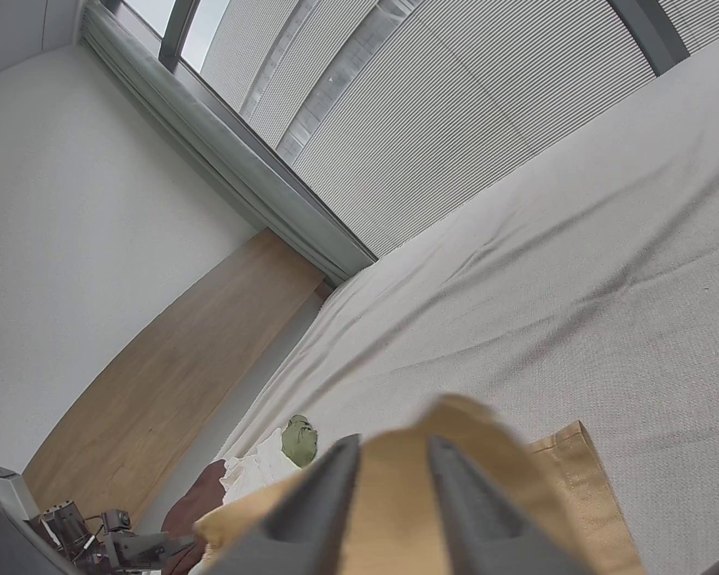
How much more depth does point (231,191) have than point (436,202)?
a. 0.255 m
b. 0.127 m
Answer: a
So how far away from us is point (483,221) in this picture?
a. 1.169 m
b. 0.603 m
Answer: b
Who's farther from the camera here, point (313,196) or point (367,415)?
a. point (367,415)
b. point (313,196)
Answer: b
